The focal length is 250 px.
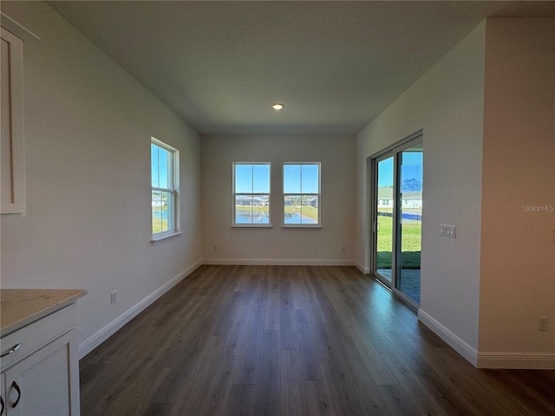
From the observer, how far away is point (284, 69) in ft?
8.79

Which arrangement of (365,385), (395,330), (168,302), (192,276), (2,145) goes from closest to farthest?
(2,145), (365,385), (395,330), (168,302), (192,276)

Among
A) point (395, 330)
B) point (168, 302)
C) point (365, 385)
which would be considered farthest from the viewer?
point (168, 302)

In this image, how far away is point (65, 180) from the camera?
1983mm

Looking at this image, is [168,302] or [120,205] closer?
[120,205]

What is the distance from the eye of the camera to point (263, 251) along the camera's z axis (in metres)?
5.43

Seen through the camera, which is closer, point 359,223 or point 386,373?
point 386,373

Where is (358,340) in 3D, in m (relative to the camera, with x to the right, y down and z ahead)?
(0.79, 1.29, 2.46)

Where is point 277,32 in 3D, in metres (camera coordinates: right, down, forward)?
(0.00, -1.46, 2.10)

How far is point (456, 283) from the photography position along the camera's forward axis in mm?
2293

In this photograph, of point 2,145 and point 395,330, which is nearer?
point 2,145

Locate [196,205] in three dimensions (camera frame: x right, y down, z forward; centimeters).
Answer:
(-167, -4, 517)

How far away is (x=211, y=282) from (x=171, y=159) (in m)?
2.18

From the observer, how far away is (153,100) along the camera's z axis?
3.33 metres

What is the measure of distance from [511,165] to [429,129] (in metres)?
0.93

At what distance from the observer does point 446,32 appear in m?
2.10

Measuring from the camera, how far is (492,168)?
2008mm

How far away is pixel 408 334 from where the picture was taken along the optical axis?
2.58 meters

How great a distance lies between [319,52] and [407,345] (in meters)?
2.88

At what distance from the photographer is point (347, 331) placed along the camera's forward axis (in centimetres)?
262

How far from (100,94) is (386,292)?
431cm

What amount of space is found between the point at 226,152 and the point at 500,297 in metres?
4.81

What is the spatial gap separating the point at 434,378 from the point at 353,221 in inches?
143
